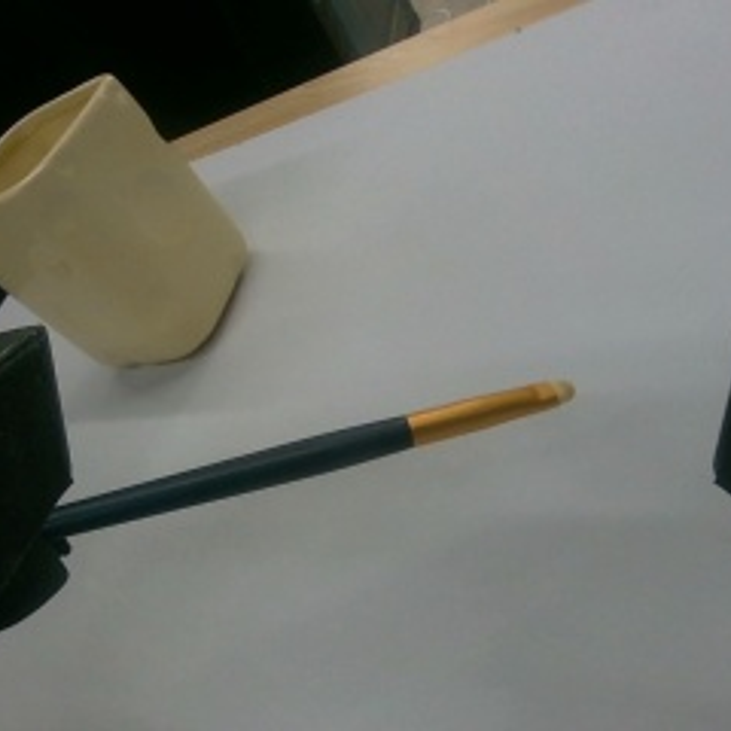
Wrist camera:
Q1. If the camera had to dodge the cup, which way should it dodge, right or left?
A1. Right.

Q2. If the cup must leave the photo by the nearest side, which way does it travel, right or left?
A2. Left.

